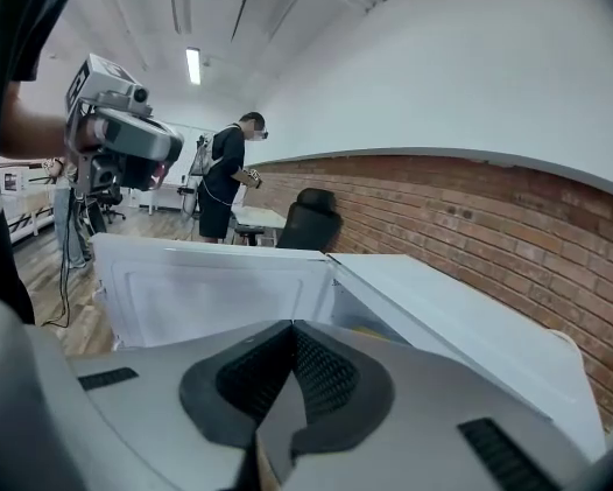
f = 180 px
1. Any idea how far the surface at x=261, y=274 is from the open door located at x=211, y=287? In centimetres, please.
My estimate is 7.4 centimetres.
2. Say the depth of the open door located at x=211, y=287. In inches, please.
I'd say 8.9 inches.
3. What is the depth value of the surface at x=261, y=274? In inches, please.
Roughly 9.9 inches from the viewpoint.
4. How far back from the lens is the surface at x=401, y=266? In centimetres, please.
Somewhere near 33.8 centimetres.
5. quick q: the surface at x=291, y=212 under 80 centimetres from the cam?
Nope
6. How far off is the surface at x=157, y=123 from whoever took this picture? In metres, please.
That's 0.159 metres.
